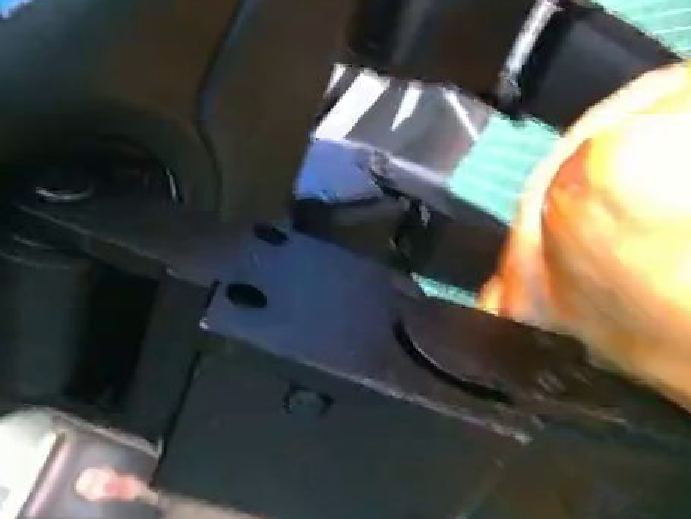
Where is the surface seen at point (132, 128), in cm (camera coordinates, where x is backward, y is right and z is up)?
(-6.3, -2.2, 1.4)

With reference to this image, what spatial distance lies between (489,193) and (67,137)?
24.8 centimetres

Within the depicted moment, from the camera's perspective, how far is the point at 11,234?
0.054 m

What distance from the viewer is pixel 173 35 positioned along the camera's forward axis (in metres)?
0.060

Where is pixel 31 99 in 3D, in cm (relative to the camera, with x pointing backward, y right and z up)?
(-5.4, -2.8, 1.4)

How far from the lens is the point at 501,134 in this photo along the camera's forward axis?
314mm

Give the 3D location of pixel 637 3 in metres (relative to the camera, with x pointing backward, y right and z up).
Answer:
(-0.265, 0.132, 0.116)

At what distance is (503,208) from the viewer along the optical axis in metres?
0.267

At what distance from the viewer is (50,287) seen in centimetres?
5.5

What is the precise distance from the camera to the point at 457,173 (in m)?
0.339

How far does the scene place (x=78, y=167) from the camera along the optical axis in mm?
63

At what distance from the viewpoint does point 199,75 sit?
6.5 cm

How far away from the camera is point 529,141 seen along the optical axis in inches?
11.09
